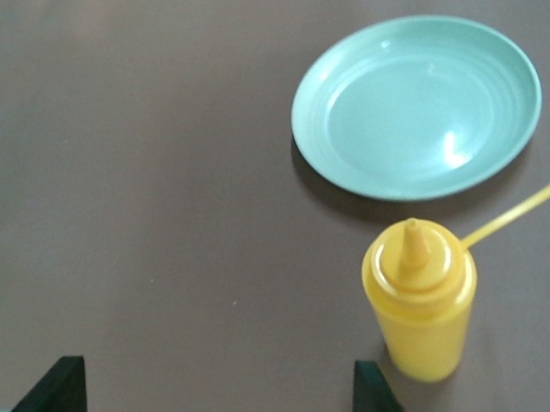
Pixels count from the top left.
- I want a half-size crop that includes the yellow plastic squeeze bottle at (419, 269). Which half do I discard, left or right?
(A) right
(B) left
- B
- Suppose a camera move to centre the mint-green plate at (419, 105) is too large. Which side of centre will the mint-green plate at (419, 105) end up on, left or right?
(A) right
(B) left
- B
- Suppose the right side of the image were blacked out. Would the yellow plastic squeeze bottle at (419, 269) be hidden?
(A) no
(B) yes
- B
